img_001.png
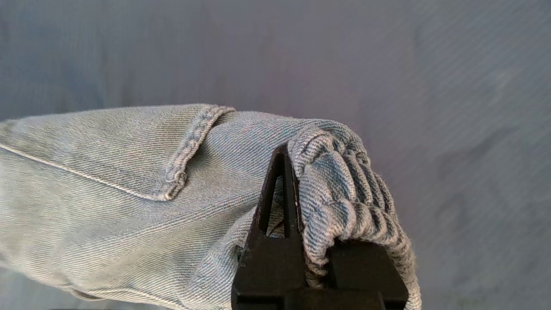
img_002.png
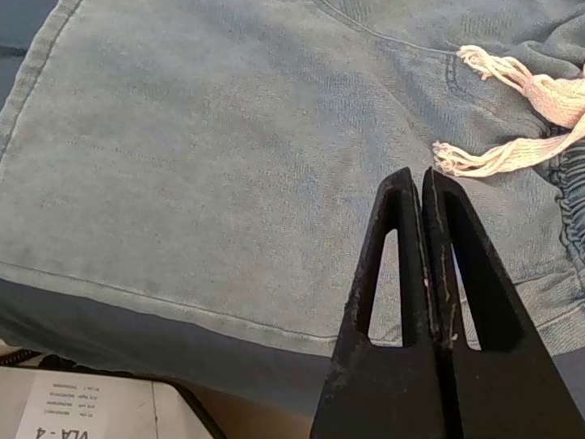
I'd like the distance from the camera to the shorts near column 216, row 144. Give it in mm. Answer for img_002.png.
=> 359
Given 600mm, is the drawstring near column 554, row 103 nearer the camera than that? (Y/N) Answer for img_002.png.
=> Y
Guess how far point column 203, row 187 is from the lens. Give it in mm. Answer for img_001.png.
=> 177
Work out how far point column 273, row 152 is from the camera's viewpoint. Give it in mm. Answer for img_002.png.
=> 349
